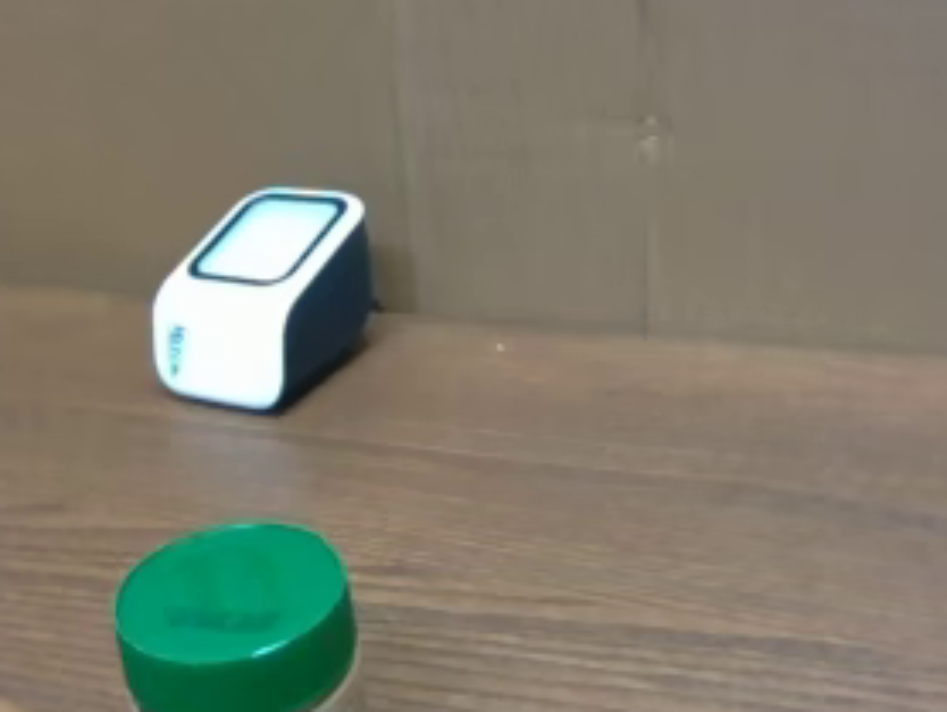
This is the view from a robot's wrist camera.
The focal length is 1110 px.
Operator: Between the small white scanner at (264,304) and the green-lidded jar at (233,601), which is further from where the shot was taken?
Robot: The small white scanner is deeper.
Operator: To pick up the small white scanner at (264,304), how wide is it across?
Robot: Around 12.5 cm across.
